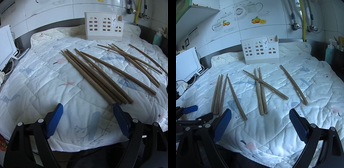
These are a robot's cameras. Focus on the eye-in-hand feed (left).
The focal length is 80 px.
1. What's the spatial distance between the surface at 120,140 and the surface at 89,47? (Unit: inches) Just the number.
11.3
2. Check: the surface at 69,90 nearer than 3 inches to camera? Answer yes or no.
No.
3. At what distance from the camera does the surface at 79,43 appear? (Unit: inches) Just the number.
12.0
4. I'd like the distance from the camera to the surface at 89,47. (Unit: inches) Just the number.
10.6
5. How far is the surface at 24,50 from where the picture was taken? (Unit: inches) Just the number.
17.1
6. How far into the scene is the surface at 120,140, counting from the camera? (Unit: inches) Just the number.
3.4
